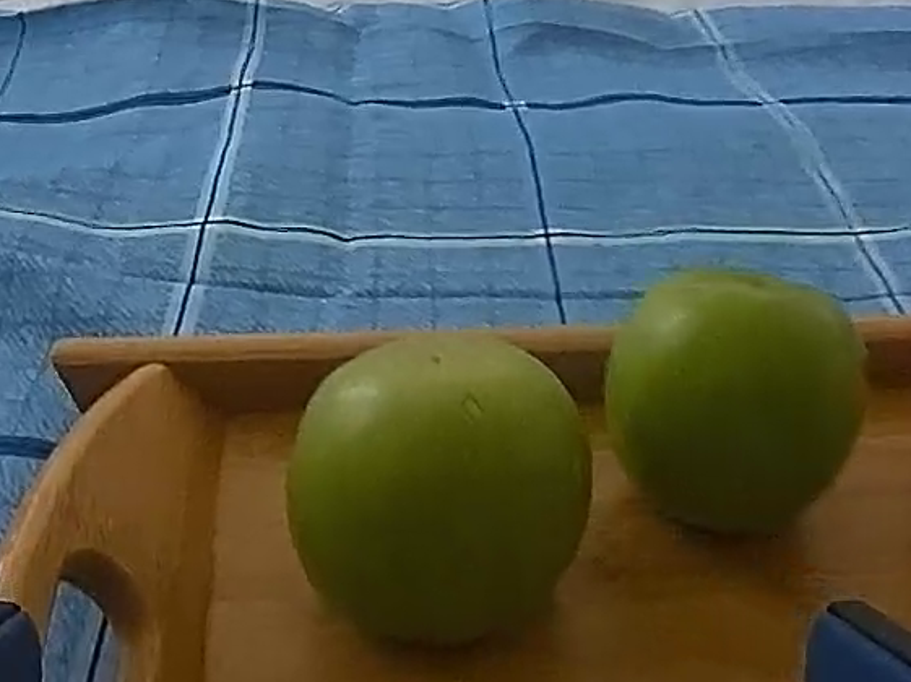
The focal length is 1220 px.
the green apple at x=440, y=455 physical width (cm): 5.7
